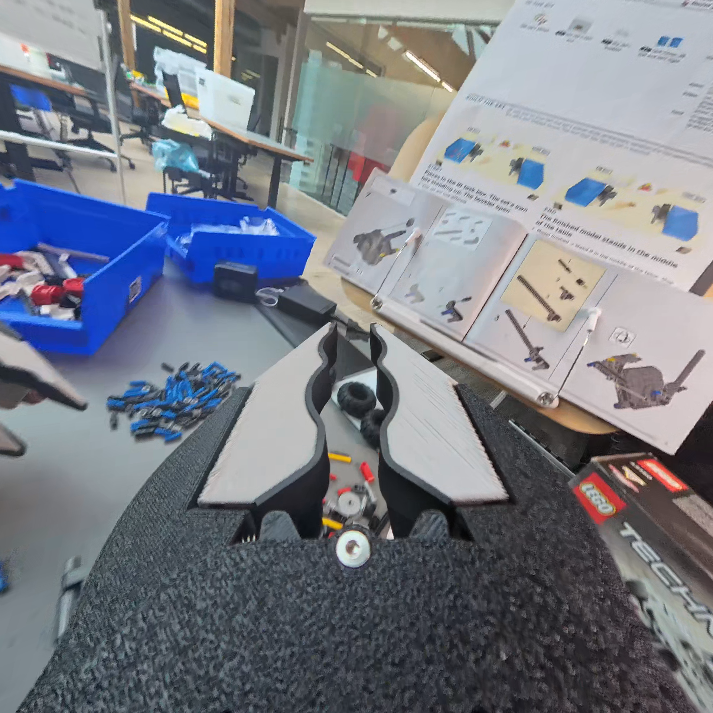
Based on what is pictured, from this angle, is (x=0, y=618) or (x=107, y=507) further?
(x=107, y=507)

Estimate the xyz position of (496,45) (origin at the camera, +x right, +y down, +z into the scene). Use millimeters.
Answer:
(151, -335, 322)

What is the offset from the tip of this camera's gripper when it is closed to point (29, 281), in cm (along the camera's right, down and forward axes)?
(-46.4, -9.2, 27.2)

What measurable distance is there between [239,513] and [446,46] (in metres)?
5.122

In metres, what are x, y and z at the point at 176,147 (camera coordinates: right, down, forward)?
(-1.414, -1.642, 2.351)

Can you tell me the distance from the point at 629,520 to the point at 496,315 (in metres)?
0.194

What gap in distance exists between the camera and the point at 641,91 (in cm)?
27.5

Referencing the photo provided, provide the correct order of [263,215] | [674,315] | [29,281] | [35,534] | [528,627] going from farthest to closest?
[263,215] > [29,281] > [674,315] > [35,534] > [528,627]

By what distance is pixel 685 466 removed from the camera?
1.509 m

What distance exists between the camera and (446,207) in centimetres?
32.8

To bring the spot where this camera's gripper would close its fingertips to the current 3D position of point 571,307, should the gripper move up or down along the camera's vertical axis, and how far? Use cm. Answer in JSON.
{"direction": "up", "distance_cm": 3.2}

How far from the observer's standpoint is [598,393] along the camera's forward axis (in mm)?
271

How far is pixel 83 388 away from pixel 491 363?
434 mm

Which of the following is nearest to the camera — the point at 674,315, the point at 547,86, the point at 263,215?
the point at 674,315

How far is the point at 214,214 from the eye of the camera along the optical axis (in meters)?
0.709

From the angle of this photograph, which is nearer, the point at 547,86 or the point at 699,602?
the point at 699,602

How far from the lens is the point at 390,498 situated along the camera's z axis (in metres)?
0.076

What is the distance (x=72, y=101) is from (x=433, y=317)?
3104mm

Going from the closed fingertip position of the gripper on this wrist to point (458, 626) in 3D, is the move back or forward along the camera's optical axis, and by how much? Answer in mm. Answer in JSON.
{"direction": "back", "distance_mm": 110}

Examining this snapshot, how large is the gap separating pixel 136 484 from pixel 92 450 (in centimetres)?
5.8

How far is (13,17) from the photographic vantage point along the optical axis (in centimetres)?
138.9

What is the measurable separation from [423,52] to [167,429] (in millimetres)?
5211

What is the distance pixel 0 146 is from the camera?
259.2cm

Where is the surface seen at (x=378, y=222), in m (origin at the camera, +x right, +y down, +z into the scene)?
(0.027, -0.159, 0.353)

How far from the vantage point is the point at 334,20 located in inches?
175.48

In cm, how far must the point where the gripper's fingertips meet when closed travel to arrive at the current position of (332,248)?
24.8

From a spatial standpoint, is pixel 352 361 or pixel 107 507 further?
pixel 352 361
